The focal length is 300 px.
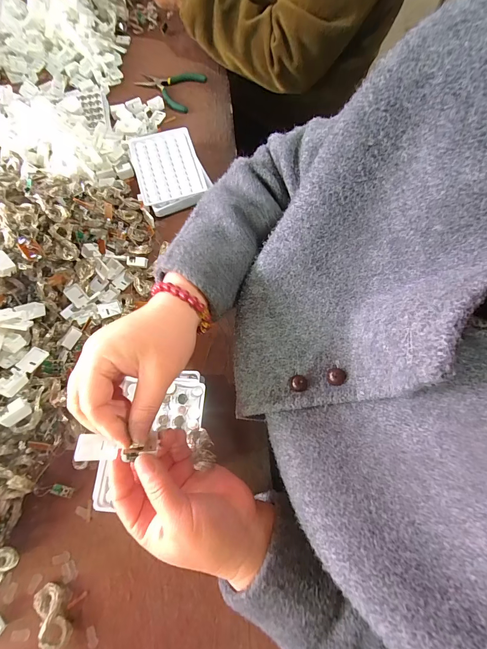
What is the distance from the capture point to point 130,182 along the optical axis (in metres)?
0.48

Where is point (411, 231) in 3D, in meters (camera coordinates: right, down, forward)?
(0.109, -0.060, 0.195)

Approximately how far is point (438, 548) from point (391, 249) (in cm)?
18.5

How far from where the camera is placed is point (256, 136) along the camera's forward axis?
78.9 cm

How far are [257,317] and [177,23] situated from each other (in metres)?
0.73

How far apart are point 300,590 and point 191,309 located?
0.22 metres

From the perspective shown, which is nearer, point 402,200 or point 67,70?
point 402,200

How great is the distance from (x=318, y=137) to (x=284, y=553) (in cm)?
33.9

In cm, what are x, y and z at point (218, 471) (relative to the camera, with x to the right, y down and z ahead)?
(-2.2, 12.8, 26.3)

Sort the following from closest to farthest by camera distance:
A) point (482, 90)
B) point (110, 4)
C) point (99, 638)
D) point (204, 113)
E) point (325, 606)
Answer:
point (482, 90) → point (325, 606) → point (99, 638) → point (204, 113) → point (110, 4)

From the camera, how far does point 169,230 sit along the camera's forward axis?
0.46 meters

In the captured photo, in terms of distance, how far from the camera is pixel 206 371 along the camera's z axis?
379 millimetres

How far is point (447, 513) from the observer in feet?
0.57

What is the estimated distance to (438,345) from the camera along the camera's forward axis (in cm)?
13.9

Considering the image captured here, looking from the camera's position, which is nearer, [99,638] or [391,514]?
[391,514]

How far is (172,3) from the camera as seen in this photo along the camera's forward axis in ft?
1.88

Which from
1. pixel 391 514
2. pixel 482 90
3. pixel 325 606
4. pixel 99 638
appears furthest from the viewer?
pixel 99 638

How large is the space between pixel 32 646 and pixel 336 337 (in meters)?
0.43

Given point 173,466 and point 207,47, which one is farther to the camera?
point 207,47

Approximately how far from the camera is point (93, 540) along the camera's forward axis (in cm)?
32.5

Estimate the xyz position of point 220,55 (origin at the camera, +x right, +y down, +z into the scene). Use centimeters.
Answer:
(-4.4, -51.4, 57.3)

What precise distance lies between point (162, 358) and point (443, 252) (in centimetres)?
20.0

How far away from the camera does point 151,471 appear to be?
8.55 inches
